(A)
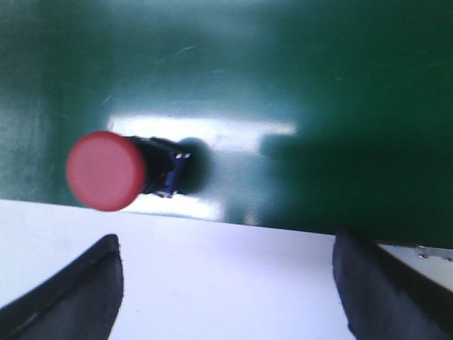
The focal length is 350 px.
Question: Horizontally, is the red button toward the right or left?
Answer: left

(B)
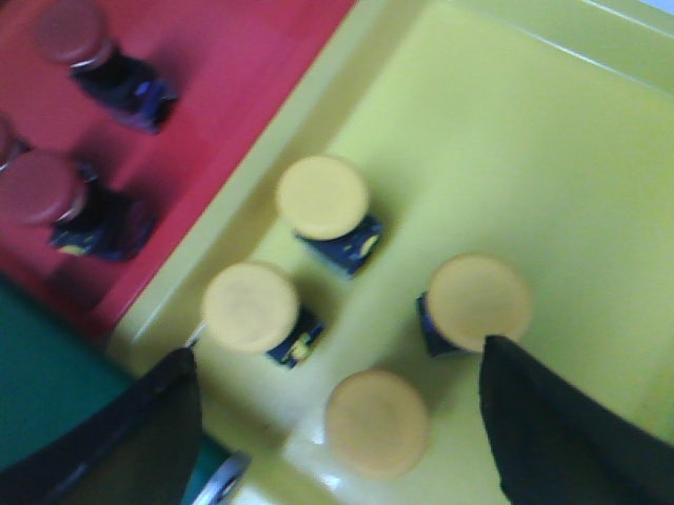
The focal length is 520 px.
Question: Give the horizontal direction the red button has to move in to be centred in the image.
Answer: right

